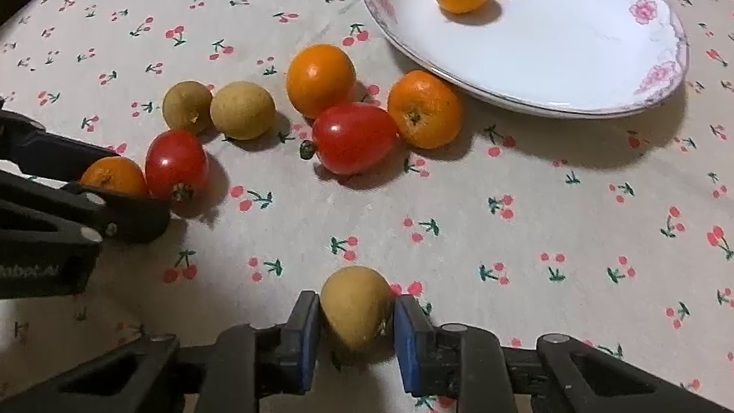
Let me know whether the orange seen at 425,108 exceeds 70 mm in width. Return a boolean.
False

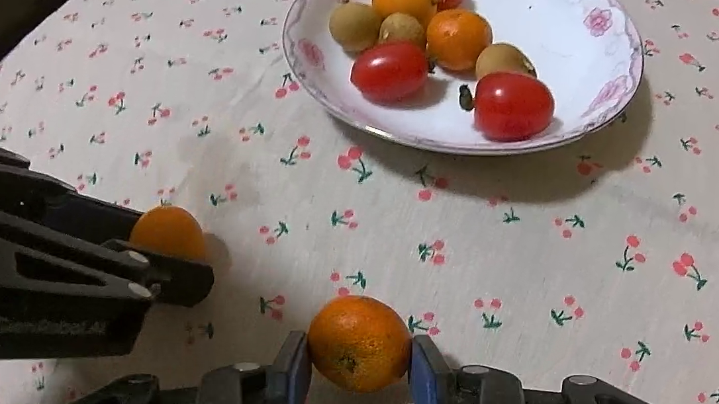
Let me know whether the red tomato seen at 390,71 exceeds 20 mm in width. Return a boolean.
True

